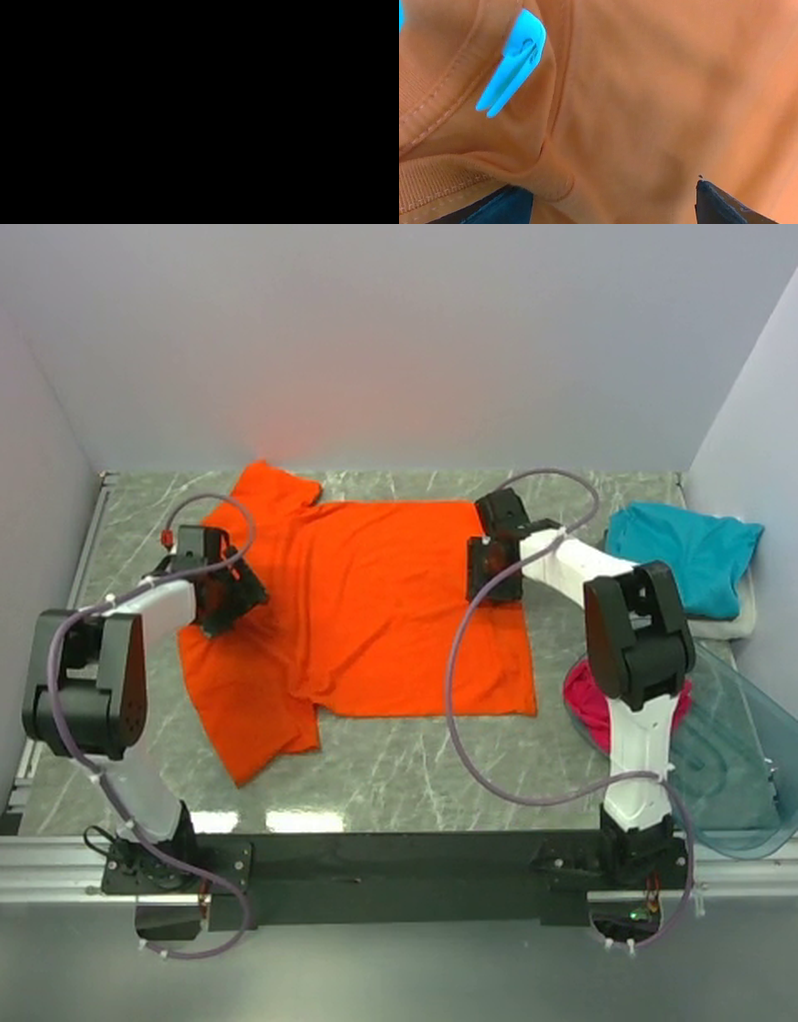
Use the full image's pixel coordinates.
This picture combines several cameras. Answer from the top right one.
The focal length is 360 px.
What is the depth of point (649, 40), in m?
0.14
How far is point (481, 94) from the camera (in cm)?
11.9
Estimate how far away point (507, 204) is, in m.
0.12
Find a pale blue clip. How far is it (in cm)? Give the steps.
Location: (513, 61)
Opposite edges: (491, 117), (537, 19)
Apparent size = √((537 - 491)² + (117 - 19)²) = 108 px
Physical size ≈ 3.7 cm
Distance from the camera = focal length · physical size / apparent size = 360 · 3.7 / 108 = 12.3 cm
